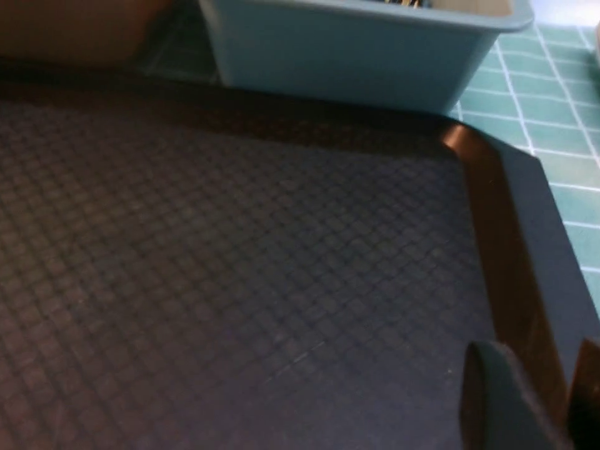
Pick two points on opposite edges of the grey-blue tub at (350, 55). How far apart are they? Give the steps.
True size ≈ 17.9 cm
Opposite edges: (214, 57), (484, 57)
Size in pixels = 484 - 214 = 270 px
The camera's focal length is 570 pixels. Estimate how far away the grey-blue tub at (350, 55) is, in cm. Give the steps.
Distance = focal length · true size / size in pixels = 570 · 17.9 / 270 = 37.8 cm
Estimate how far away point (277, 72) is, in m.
0.39
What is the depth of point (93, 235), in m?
0.30
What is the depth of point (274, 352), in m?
0.26
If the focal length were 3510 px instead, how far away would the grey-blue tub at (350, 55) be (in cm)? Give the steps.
Distance = focal length · true size / size in pixels = 3510 · 17.9 / 270 = 232.7 cm
